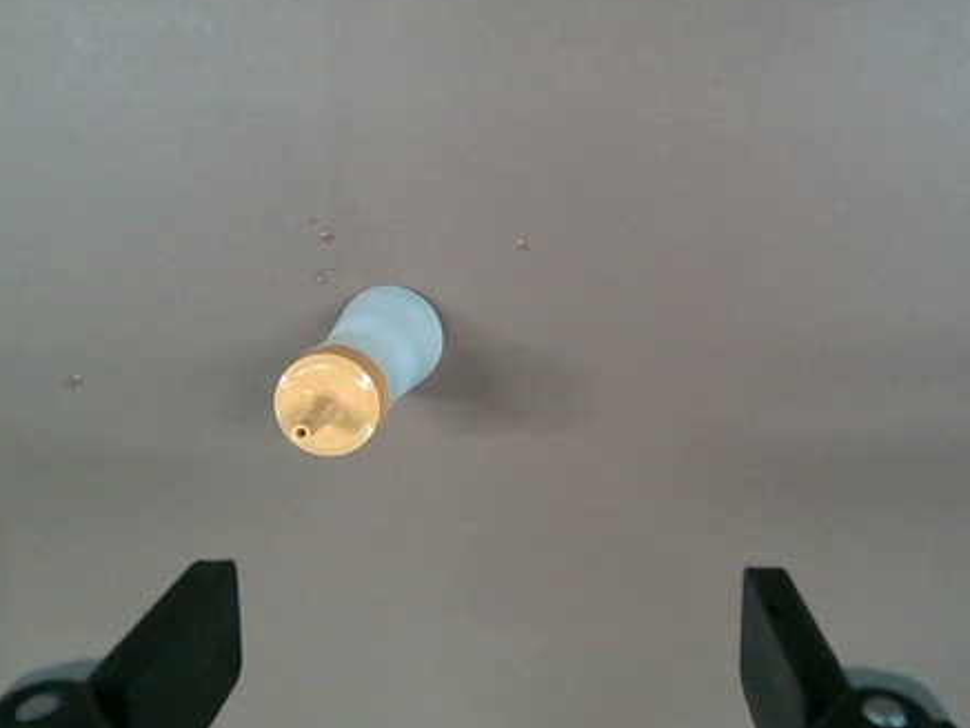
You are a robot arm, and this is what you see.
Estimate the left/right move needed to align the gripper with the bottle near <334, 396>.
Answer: Best guess: 9.3 cm left.
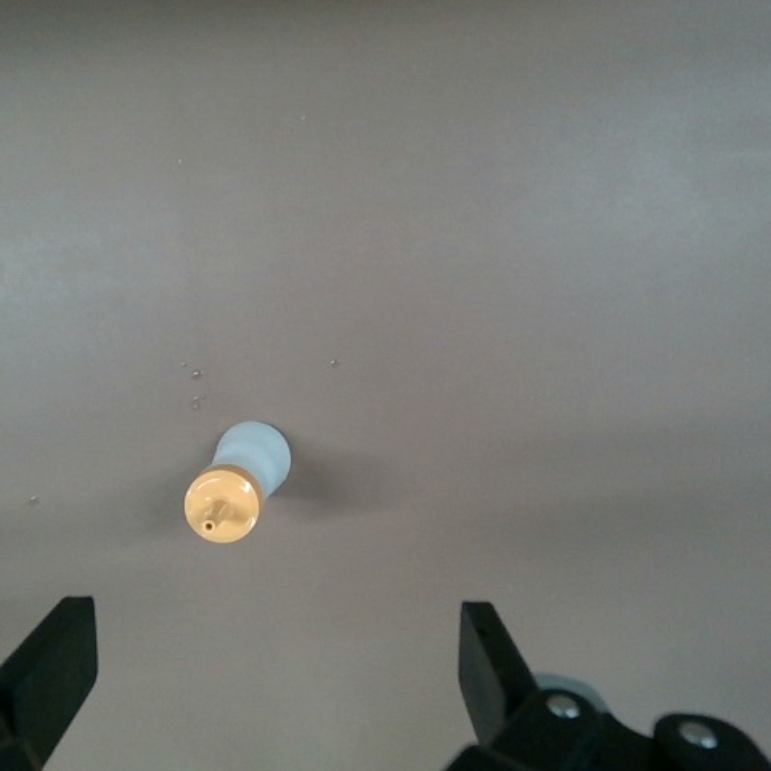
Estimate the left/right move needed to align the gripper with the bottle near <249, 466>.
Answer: Best guess: 4.3 cm left.
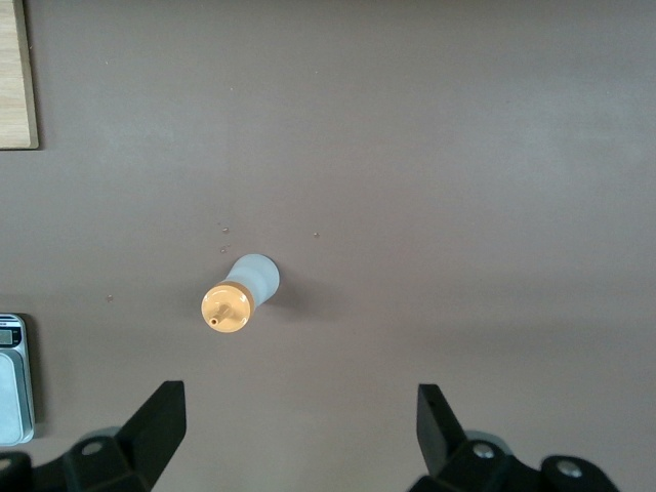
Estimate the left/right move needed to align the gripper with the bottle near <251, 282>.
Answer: Best guess: 8.0 cm left.
